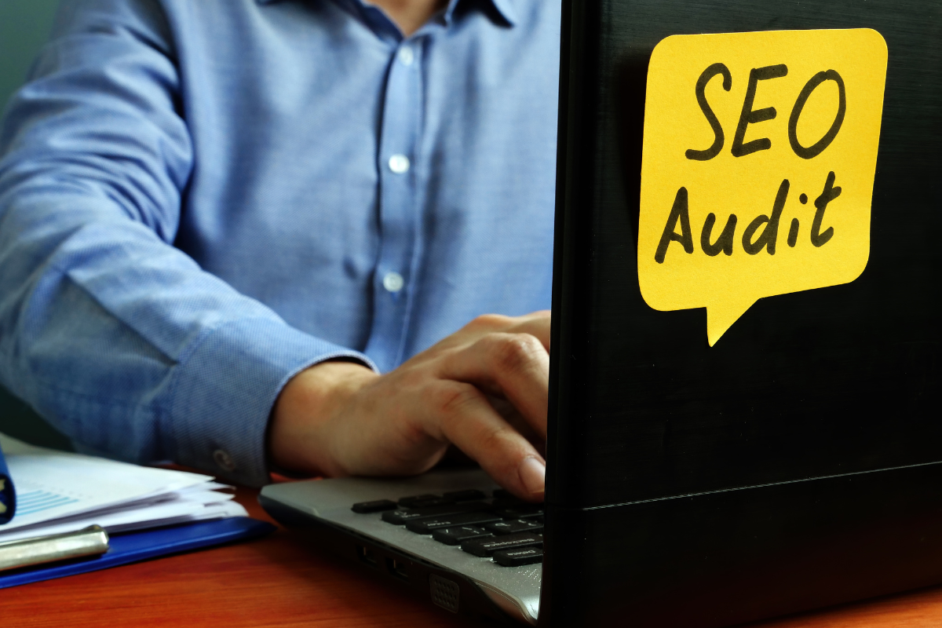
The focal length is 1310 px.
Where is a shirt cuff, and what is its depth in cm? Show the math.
Location: (237, 395)
Endpoints: (180, 462), (292, 329)
Size in the image = √((292 − 180)² + (462 − 329)²) = 174 px
Actual size ≈ 8.9 cm
Depth = focal length × actual size / size in the image = 1310 × 8.9 / 174 = 67.0 cm
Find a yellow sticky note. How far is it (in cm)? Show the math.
Location: (757, 166)
Endpoints: (708, 339), (816, 31)
Size in the image = √((816 − 708)² + (339 − 31)²) = 326 px
Actual size ≈ 9.6 cm
Depth = focal length × actual size / size in the image = 1310 × 9.6 / 326 = 38.6 cm
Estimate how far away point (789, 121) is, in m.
0.387
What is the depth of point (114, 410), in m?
0.712
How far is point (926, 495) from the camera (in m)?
0.427
